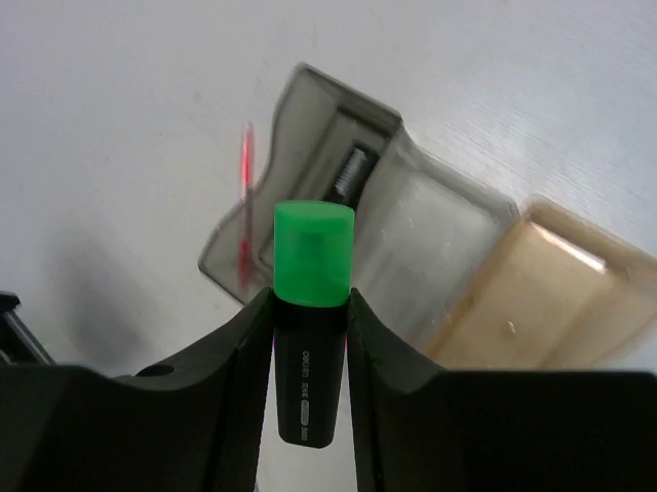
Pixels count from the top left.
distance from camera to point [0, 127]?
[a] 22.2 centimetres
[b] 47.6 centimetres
b
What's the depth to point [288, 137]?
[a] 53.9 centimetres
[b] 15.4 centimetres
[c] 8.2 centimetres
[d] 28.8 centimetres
d
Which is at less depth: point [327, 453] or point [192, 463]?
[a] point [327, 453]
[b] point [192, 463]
b
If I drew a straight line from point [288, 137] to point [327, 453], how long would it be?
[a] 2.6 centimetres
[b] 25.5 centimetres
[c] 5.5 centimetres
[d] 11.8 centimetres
b
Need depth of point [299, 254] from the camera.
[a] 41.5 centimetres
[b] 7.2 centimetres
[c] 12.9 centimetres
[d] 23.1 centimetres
c
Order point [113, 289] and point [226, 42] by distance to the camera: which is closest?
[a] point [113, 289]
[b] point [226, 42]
b
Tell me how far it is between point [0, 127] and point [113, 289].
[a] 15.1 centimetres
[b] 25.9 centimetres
b
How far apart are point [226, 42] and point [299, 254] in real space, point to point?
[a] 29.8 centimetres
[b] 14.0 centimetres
a
